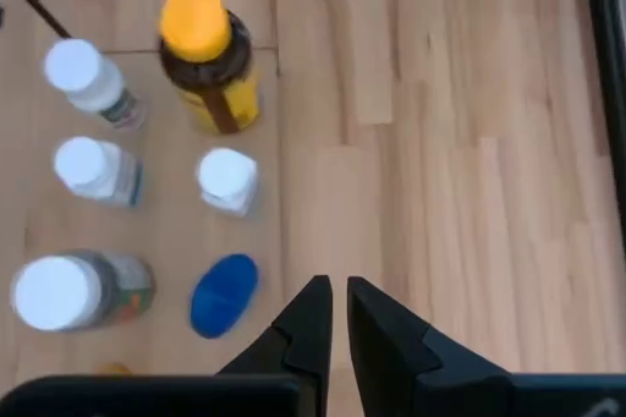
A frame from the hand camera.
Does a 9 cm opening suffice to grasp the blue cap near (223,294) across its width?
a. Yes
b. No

a. Yes

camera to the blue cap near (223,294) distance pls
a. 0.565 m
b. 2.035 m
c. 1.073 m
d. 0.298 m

d. 0.298 m

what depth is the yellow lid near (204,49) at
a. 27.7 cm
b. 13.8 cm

a. 27.7 cm

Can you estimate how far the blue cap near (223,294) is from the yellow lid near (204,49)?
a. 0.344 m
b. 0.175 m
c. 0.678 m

b. 0.175 m

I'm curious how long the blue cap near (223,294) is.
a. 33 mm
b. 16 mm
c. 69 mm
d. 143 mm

c. 69 mm

